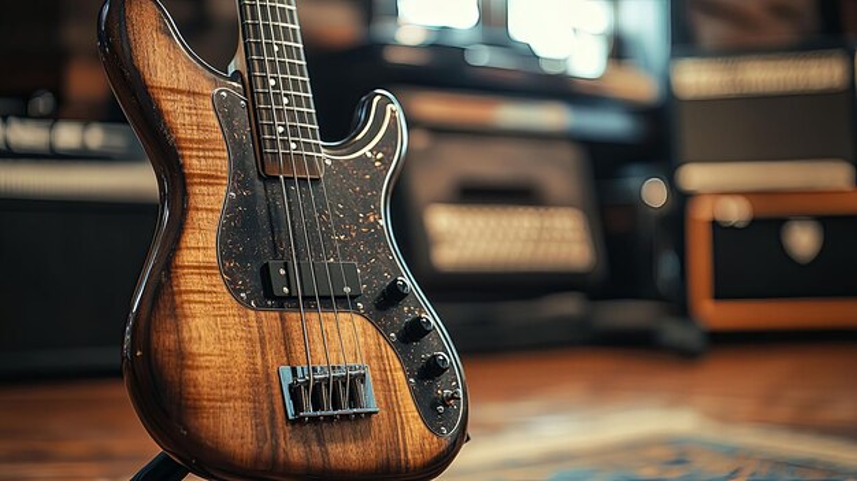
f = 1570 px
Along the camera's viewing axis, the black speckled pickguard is 1.46 m out.
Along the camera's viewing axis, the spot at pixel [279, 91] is 1.50 m out.
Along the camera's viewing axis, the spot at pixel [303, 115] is 1.51 m out.
